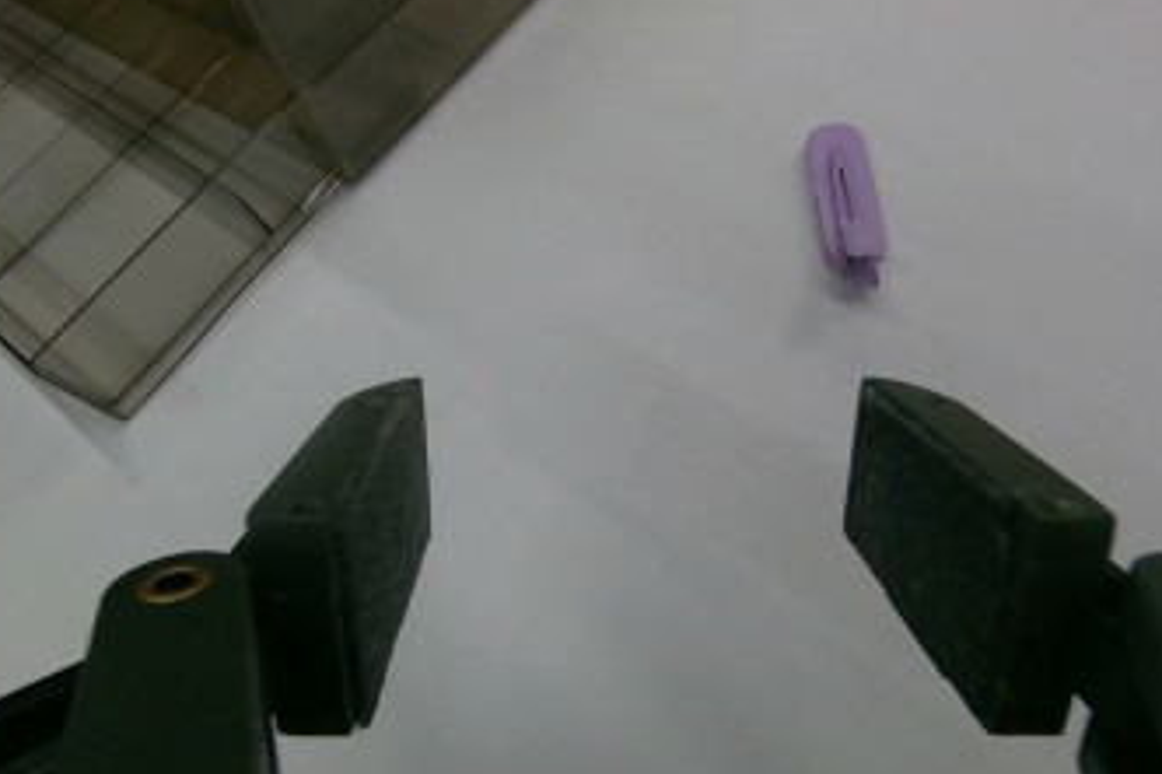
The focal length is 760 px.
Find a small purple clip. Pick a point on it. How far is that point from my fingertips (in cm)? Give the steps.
Where the fingertips would meet: pixel (640, 436), depth ~ 11.2 cm
Small purple clip: pixel (852, 201), depth ~ 18.8 cm
Forward = object depth - fingertip depth = 18.8 - 11.2 = 7.6 cm
Right of the fingertips ~ 5.9 cm
Down from the fingertips ~ -5.4 cm
Straight-line distance = sqrt(forward**2 + right**2 + down**2) = sqrt(7.6**2 + 5.9**2 + (-5.4)**2) = 11.0 cm
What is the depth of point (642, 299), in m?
0.192
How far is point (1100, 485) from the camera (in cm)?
15.6
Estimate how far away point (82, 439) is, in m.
0.201
